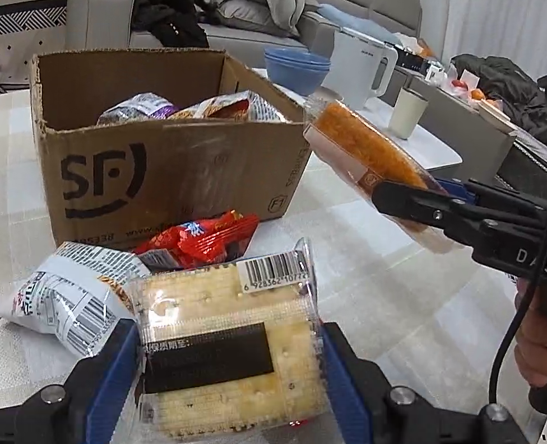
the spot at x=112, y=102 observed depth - 35 cm
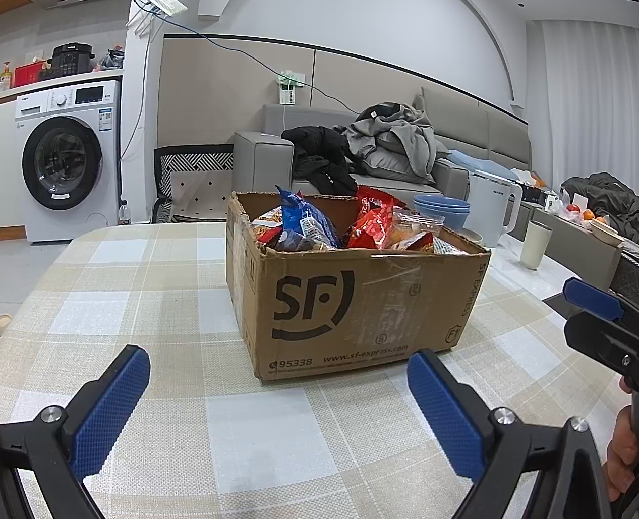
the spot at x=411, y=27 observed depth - 249 cm
